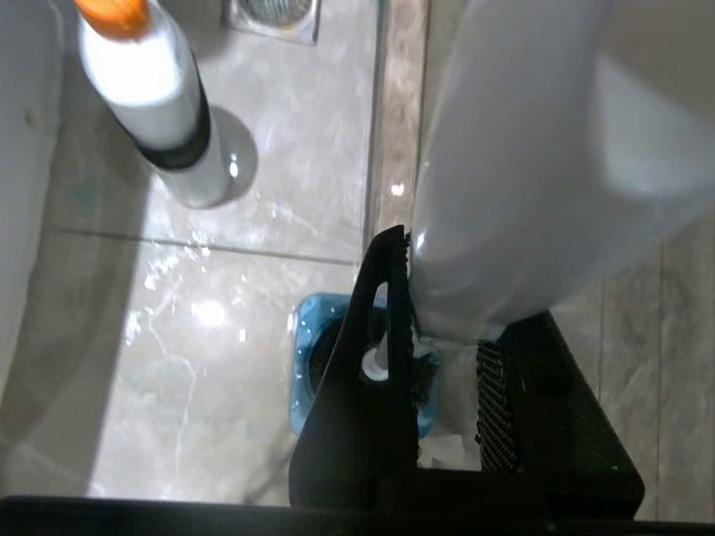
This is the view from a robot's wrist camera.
camera-nearest of the spot at pixel (199, 496) and the spot at pixel (695, 313) = the spot at pixel (199, 496)
the spot at pixel (62, 159) camera range = 19 inches
straight-line distance the spot at pixel (242, 28) to the spot at pixel (695, 313) = 25 inches
straight-line distance the spot at pixel (231, 361) to the spot at pixel (220, 254) = 4 inches
range to the spot at pixel (242, 28) = 21 inches
distance the spot at pixel (199, 496) to the spot at pixel (671, 409) = 21 inches
the spot at pixel (671, 409) depth = 21 inches
the spot at pixel (220, 254) distance to camera = 20 inches
